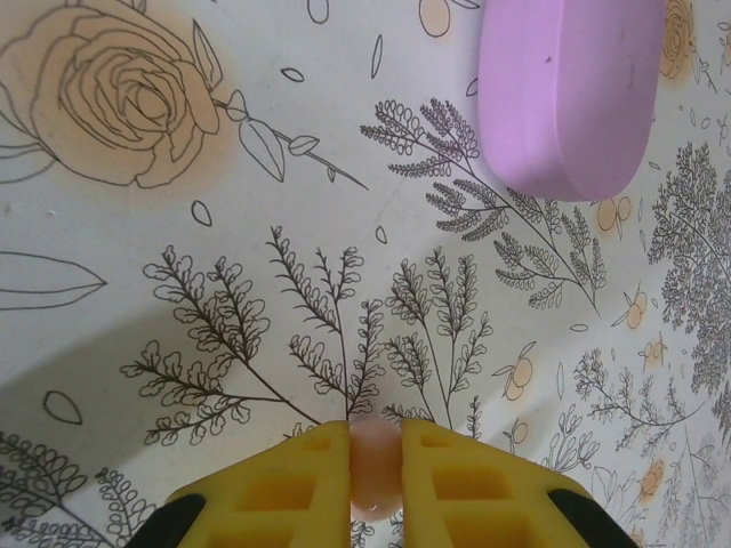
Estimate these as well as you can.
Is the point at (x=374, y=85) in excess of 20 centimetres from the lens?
no
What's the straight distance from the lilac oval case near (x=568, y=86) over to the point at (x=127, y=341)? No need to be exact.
9 centimetres
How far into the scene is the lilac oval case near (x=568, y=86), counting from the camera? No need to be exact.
8 centimetres
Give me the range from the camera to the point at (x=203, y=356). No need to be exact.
8 centimetres
